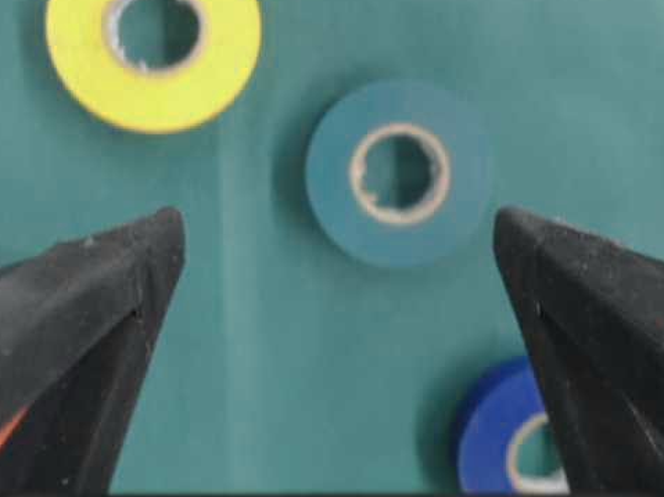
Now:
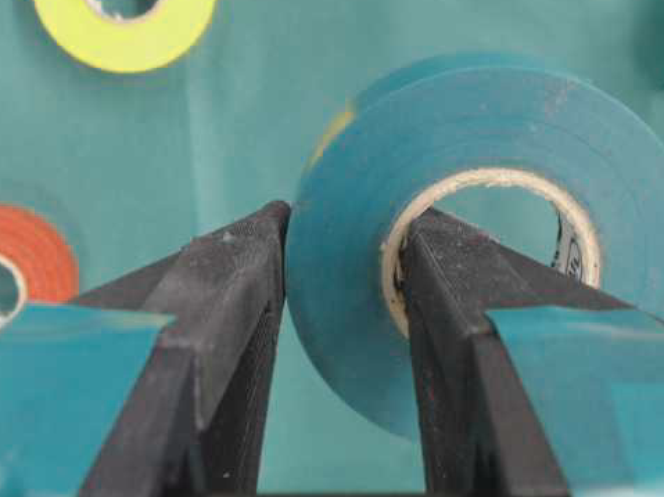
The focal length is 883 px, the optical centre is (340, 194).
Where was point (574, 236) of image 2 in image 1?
moved
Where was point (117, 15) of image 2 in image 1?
[142, 65]
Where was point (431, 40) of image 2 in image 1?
[502, 109]
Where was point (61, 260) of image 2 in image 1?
hidden
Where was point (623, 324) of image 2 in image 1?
on the gripper
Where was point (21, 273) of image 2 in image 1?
hidden
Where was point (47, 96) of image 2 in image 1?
[56, 154]
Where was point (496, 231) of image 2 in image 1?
hidden
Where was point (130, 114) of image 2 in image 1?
[152, 179]
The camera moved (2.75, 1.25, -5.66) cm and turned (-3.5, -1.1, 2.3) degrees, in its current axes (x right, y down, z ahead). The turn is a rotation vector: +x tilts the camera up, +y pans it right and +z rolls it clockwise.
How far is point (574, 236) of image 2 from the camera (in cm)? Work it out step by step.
Same point in image 1: it moved, so can't triangulate
Estimated depth ≈ 13.9 cm
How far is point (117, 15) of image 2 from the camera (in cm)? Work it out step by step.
Same point in image 1: (142, 65)
Lens distortion: small
Without the rotation = (142, 65) rotated by (3.5, 1.1, -2.3) degrees = (152, 18)
Disparity in x = 152 - 117 = 35 px
Pixels from centre = 152 - 340 = -188 px
Depth = (focal length × move right - pixels from centre × move ahead) / disparity = (883 × 2.75 - (-188) × (-5.66)) / 35 = (2428.25 - 1064.08) / 35 = 1364.17 / 35 = 39.0 cm
